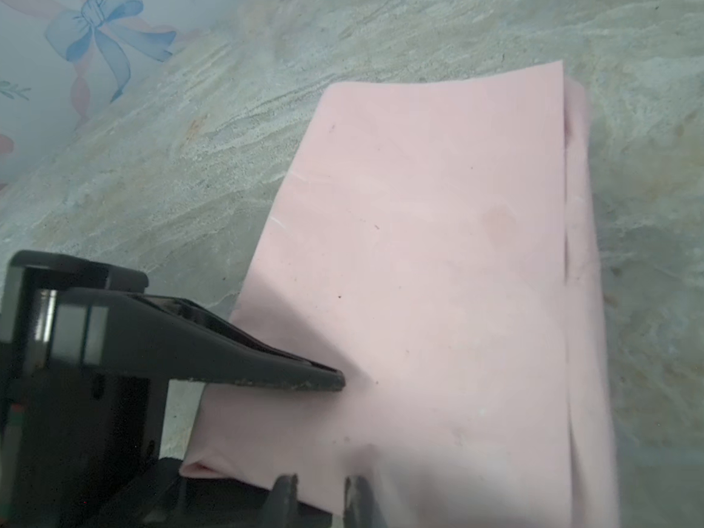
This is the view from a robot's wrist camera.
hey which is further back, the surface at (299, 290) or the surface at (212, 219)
surface at (212, 219)
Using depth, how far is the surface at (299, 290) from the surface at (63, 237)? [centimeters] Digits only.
34.5
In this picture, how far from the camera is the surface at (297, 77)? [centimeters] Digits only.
42.6
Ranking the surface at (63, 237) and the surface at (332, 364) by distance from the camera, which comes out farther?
surface at (63, 237)
